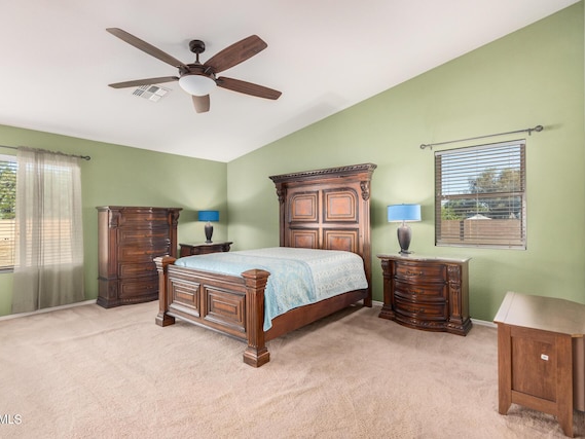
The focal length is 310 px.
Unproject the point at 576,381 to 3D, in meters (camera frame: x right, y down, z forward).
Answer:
(1.69, 0.97, 1.94)

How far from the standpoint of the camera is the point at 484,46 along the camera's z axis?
3.80m

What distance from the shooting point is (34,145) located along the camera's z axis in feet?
13.7

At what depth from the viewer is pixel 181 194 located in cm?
594

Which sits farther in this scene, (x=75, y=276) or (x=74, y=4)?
(x=75, y=276)

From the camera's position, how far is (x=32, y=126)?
4107 mm

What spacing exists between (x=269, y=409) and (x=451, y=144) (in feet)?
11.9

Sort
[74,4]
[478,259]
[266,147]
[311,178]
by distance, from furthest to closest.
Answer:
[266,147]
[311,178]
[478,259]
[74,4]

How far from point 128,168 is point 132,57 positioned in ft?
8.63

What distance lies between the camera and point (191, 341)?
10.6ft

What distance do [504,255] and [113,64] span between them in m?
4.69

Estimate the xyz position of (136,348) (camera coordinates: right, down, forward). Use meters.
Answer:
(-1.57, 1.29, 3.07)

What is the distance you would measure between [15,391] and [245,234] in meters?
4.36

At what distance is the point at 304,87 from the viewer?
414cm

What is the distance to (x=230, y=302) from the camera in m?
2.99

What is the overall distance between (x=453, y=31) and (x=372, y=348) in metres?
3.42

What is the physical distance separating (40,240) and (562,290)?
6.36 meters

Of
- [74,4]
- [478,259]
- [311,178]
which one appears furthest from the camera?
[311,178]

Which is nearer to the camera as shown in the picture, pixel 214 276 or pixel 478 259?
pixel 214 276

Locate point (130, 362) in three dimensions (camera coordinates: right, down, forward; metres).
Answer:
(-1.47, 1.29, 2.76)

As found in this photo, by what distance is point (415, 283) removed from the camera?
3730 millimetres

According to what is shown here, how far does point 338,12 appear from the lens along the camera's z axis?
2835 millimetres

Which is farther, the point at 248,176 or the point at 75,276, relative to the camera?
the point at 248,176
